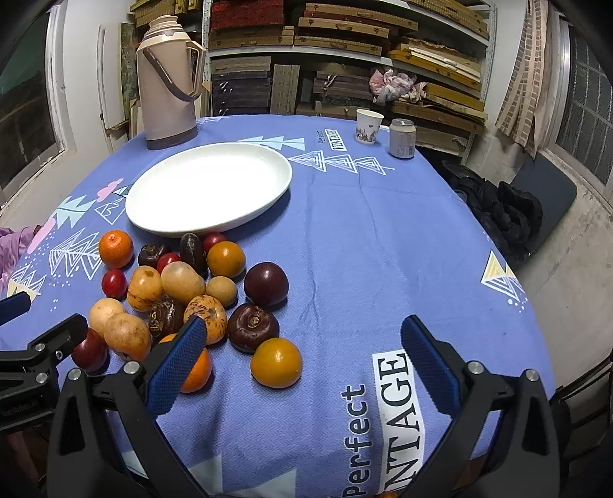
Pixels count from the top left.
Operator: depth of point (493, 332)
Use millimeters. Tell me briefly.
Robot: The distance from the camera to point (493, 332) is 190 millimeters.
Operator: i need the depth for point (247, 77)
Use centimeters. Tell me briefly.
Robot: Point (247, 77) appears at a camera distance of 113.9 centimeters.
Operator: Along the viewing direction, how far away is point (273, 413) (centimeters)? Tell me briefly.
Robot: The distance from the camera to point (273, 413) is 14.3 centimeters.
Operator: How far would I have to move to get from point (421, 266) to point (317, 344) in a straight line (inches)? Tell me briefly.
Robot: Point (421, 266) and point (317, 344) are 6.3 inches apart.
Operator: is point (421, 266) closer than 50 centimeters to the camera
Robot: yep
